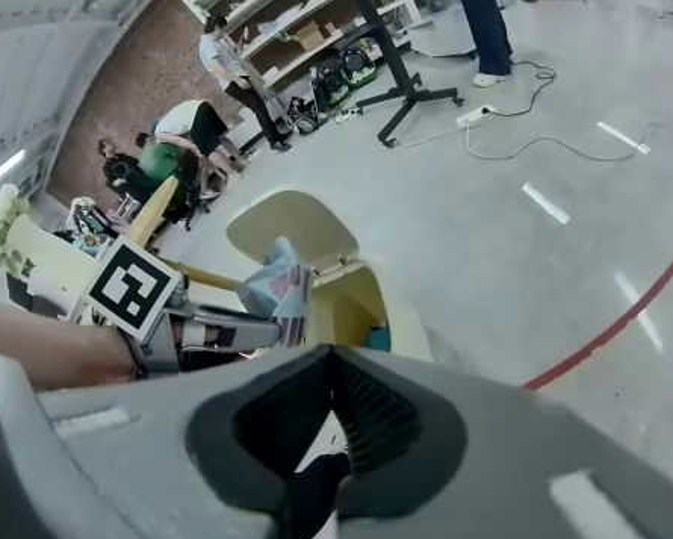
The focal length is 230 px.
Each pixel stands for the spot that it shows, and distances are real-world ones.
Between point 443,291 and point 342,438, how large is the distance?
549 millimetres

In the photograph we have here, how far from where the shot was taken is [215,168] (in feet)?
8.506

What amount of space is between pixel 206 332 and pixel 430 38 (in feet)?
8.774

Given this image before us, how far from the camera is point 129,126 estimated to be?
7.466 ft

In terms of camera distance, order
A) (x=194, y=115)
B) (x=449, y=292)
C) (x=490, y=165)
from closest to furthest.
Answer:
1. (x=449, y=292)
2. (x=490, y=165)
3. (x=194, y=115)

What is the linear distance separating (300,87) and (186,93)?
5.296 ft

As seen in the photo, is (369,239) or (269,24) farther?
(269,24)

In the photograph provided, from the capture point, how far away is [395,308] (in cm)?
39.0

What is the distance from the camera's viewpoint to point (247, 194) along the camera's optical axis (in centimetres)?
206.5

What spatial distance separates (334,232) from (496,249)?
24.44 inches

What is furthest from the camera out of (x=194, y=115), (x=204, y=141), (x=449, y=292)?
(x=204, y=141)

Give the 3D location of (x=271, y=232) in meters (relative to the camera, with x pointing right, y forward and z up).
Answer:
(-0.108, 0.366, 0.060)

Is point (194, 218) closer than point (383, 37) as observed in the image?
No

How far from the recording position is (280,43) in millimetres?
1967

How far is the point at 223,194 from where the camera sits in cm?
252.5

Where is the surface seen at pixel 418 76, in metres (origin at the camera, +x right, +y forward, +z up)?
(0.641, 1.319, 1.437)

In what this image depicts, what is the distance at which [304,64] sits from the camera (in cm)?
226.2

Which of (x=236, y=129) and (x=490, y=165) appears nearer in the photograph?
(x=490, y=165)

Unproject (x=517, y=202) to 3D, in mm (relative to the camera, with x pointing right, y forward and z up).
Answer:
(672, 695, 225)

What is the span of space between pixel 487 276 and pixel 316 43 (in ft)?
8.877

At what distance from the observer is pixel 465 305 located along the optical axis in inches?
26.75

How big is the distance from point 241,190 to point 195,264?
2.999 feet

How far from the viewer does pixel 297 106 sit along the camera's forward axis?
1806mm
